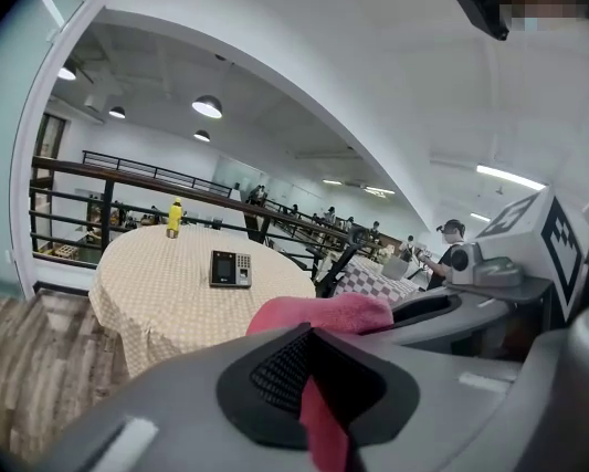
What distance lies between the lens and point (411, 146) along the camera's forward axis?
2.753 meters

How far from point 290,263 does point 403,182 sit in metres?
3.075

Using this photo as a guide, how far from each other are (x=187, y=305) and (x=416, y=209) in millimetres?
4737

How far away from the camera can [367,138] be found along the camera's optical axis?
1969 mm

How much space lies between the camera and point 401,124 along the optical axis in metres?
2.364

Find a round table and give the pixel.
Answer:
(156,295)

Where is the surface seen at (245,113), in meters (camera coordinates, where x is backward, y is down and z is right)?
(-4.806, -4.025, -1.654)

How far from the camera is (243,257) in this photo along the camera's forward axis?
2.225 feet

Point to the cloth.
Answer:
[321,312]

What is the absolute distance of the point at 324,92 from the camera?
4.733 feet

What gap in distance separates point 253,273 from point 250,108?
5.611 meters

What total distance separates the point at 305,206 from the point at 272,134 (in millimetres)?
3326

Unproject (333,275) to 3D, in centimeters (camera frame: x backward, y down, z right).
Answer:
(-127.2, 31.6, 30.4)

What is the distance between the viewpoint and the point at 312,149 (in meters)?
6.249

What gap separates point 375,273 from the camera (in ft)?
5.475

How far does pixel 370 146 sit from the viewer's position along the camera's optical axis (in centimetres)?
203.8

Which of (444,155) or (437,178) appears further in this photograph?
(437,178)

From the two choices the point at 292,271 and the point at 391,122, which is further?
the point at 391,122

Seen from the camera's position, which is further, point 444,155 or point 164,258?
point 444,155
